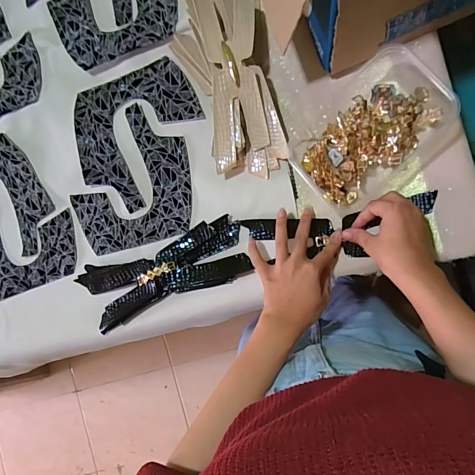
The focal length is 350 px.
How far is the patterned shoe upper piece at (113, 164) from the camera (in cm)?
50.4
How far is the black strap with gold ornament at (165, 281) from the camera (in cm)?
49.6
